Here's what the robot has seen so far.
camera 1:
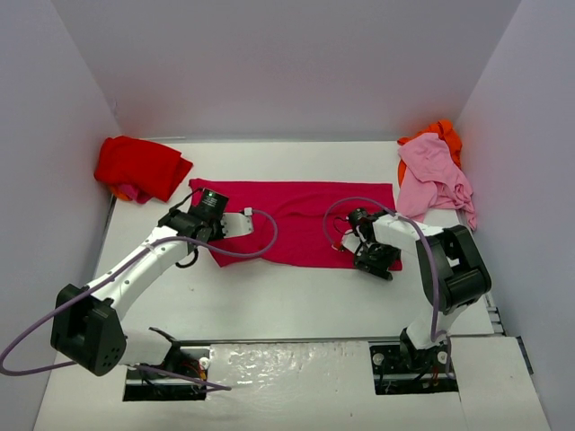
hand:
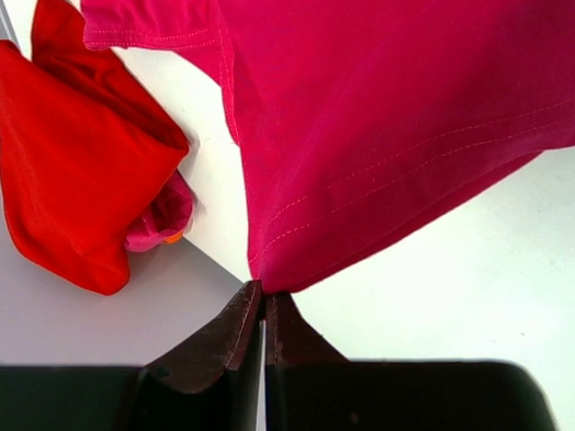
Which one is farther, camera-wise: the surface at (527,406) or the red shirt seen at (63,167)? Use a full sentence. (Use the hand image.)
Comparing how far the surface at (527,406) and the red shirt seen at (63,167) are from the camera, the farther is the red shirt seen at (63,167).

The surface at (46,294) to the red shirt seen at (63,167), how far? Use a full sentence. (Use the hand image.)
Going straight from the surface at (46,294) to the red shirt seen at (63,167) covers 17.9 cm.

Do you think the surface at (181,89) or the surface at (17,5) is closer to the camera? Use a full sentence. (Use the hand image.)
Of the surface at (181,89) and the surface at (17,5), the shallower in depth is the surface at (181,89).

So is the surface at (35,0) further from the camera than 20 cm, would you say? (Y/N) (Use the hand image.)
Y

